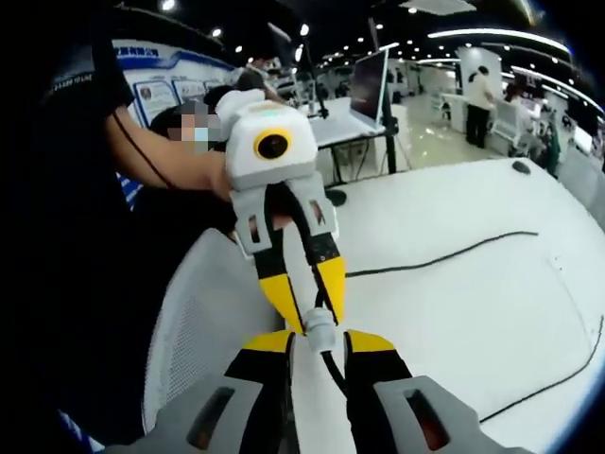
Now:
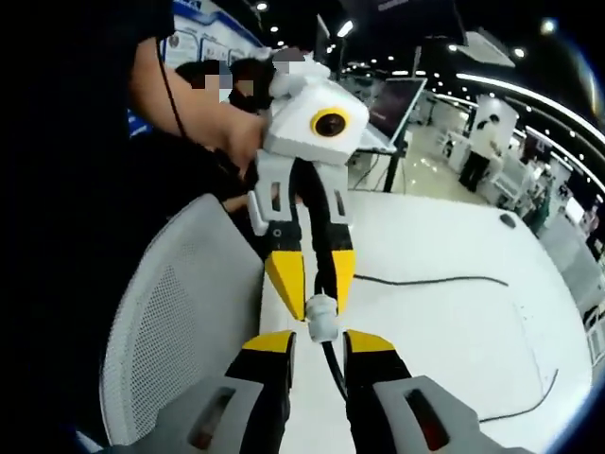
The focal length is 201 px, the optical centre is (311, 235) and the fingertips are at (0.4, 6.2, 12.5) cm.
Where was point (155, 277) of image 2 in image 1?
[179, 312]
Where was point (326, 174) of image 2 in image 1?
[298, 189]
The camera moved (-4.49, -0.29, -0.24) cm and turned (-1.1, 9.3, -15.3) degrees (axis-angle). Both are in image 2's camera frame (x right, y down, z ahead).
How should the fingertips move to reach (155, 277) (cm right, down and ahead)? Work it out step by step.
Match in image 1: (179, 312)
Lens distortion: too large to triangulate
Depth ≈ 17.5 cm
Right of the camera ≈ -17.9 cm
Down from the camera ≈ 4.9 cm
Offset = (right, down, depth) - fingertips = (-17.9, 4.9, 17.5) - (0.4, 6.2, 12.5) = (-18.3, -1.3, 5.0) cm
Between the fingers? no
